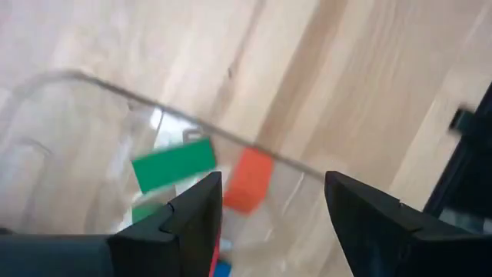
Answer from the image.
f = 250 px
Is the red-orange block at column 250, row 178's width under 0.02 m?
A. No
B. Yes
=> A
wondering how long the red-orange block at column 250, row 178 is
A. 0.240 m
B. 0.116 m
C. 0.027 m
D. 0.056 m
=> D
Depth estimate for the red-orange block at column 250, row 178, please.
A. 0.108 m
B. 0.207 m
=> B
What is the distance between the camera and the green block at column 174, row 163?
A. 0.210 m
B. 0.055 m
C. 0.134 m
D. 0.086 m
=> A
